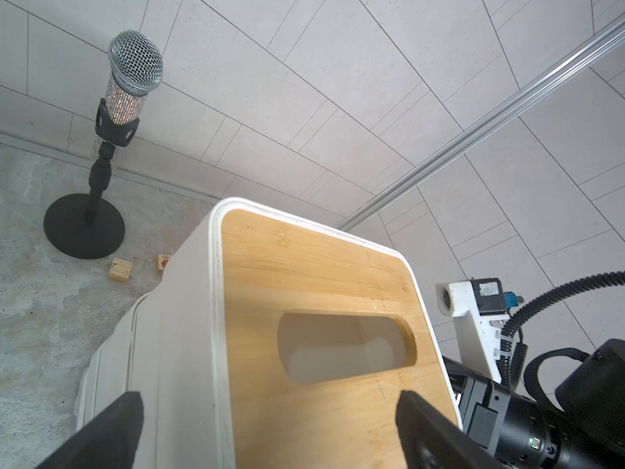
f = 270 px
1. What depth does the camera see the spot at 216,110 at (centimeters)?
Approx. 50cm.
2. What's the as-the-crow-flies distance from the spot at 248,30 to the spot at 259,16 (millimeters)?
Approx. 23mm.
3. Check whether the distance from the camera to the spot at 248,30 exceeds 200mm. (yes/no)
Yes.
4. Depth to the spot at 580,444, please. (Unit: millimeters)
Approx. 234mm.
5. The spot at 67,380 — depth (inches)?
Approx. 12in.
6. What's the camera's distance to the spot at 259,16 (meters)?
Approx. 0.40m.
